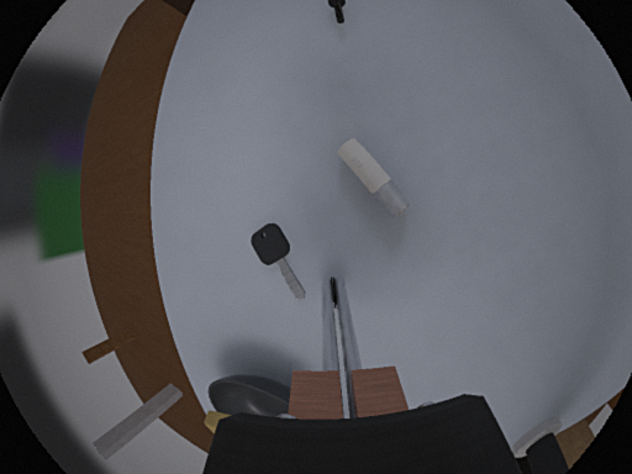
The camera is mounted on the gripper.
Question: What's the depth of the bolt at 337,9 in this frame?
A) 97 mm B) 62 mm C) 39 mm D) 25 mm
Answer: A

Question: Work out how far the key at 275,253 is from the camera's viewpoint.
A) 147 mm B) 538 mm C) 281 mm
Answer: A

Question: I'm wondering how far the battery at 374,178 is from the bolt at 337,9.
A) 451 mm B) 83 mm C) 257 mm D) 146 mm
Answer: D

